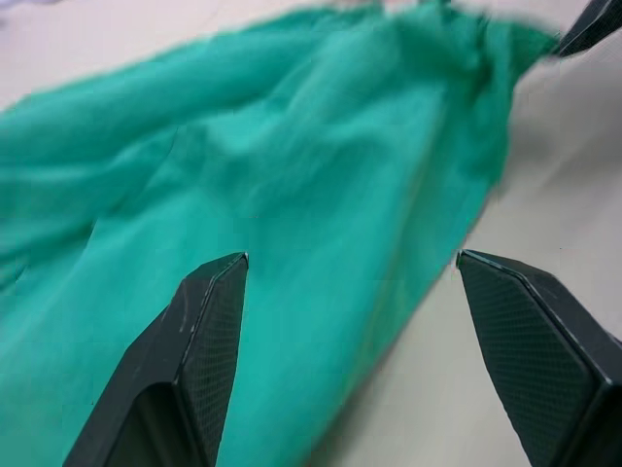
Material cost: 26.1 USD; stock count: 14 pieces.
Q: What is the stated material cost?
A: 26.1 USD
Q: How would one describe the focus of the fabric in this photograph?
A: Soft and blurry
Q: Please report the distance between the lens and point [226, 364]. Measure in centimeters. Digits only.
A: 7.8
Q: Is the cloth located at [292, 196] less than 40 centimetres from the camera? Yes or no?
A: Yes
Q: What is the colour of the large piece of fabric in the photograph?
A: The fabric is teal green.
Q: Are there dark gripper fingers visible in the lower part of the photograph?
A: Yes, dark gripper fingers are visible there.
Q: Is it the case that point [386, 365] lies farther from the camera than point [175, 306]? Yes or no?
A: Yes
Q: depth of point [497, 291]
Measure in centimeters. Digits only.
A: 8.3
